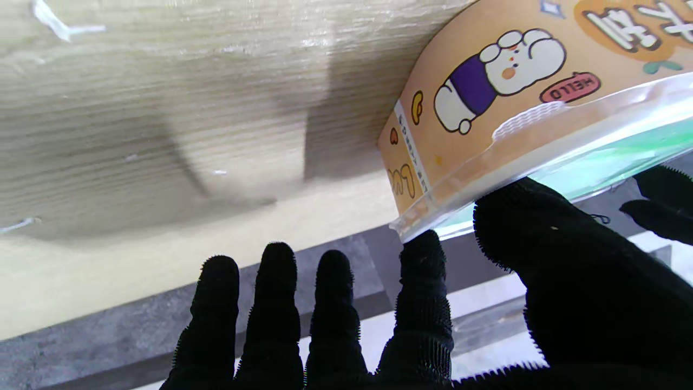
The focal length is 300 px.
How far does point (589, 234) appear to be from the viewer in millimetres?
60

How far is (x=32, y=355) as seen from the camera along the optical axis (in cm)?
28.9

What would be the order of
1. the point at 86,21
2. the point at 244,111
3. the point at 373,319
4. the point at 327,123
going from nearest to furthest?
the point at 86,21
the point at 244,111
the point at 327,123
the point at 373,319

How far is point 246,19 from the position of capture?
0.236ft

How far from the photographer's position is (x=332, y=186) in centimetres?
19.5

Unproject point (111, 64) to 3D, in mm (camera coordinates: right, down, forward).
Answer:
(-54, -32, 71)

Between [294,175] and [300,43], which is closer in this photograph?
[300,43]

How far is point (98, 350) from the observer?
0.30 m

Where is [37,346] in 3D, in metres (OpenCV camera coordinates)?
(-0.303, 0.152, 0.293)

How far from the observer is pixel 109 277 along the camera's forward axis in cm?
22.0

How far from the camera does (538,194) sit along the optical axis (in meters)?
0.07

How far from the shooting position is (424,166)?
111 millimetres

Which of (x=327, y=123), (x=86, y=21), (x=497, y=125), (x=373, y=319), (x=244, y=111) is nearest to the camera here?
(x=86, y=21)

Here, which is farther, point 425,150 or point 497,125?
point 425,150

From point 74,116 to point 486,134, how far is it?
0.12 m

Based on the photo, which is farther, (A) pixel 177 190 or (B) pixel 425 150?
(A) pixel 177 190

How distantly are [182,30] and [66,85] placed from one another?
0.107ft

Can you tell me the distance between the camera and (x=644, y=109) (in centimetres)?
6.8

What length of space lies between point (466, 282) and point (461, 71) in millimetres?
330

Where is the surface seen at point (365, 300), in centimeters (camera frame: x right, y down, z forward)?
(3.4, 12.1, 34.7)

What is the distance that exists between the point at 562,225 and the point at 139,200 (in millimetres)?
155

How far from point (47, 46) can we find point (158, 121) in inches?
1.30

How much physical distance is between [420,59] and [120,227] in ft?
0.53
